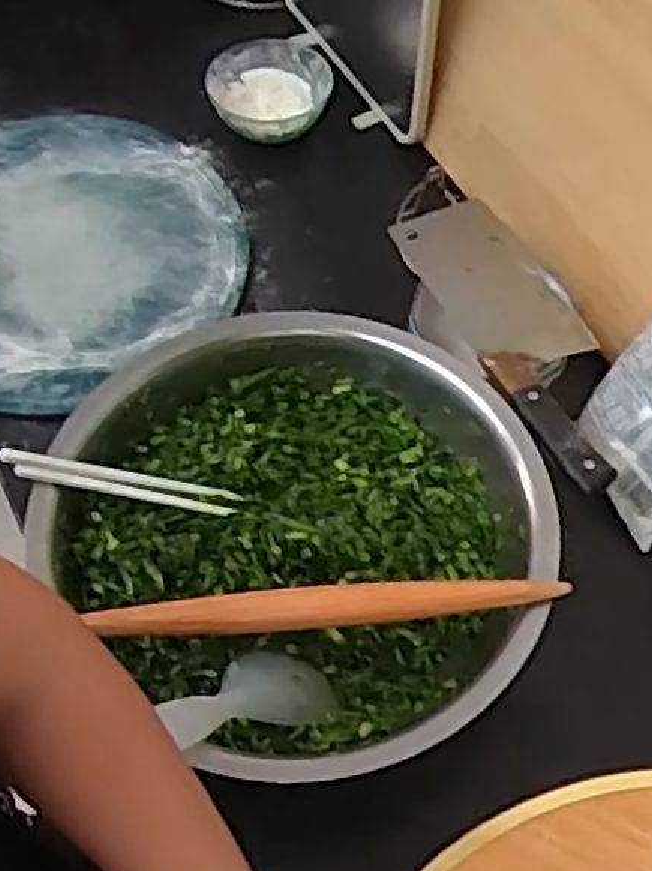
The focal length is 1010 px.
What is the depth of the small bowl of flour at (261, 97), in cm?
99.5
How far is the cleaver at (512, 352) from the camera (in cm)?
76.1
